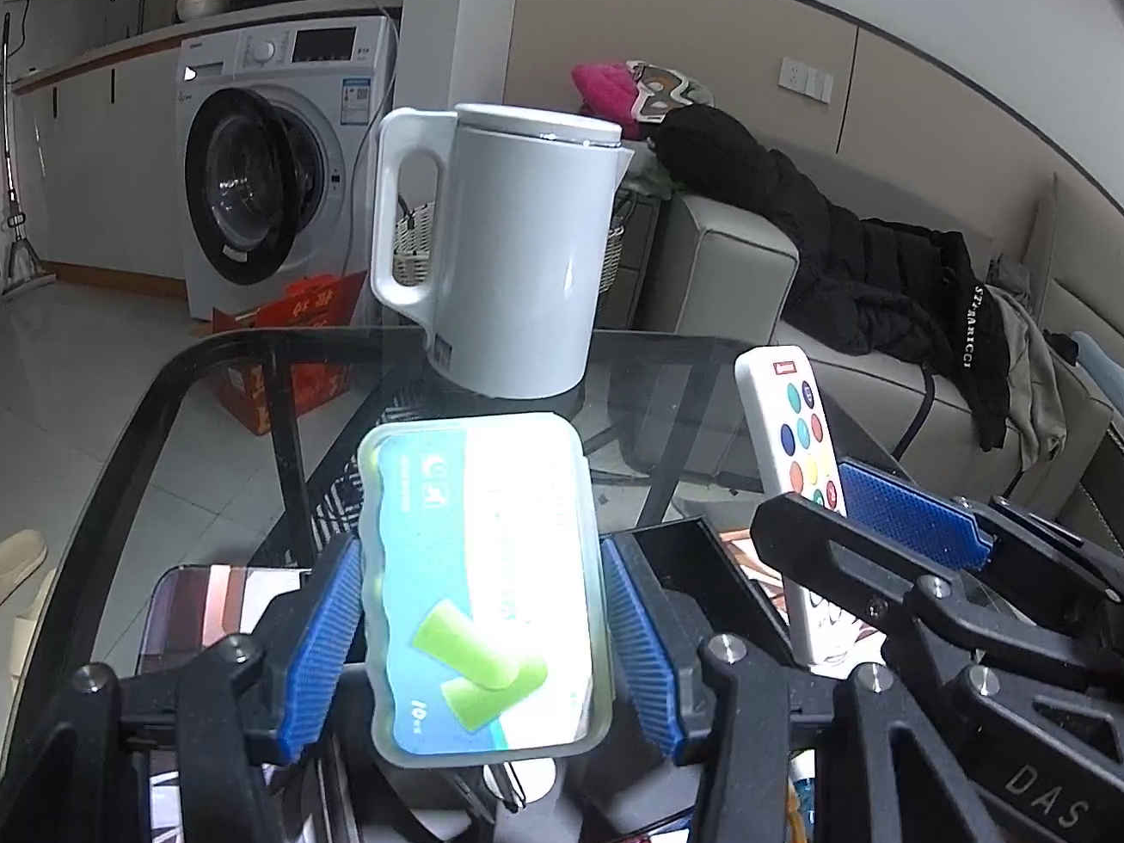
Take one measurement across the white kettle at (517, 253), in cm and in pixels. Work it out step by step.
Physical size ≈ 18.5 cm
Edge pixels: (371, 225), (601, 269)
Size in pixels = sqrt((601 - 371)^2 + (269 - 225)^2) = 234 px
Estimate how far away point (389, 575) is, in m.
0.107
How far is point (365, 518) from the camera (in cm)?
11.4
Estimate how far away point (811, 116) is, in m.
1.175
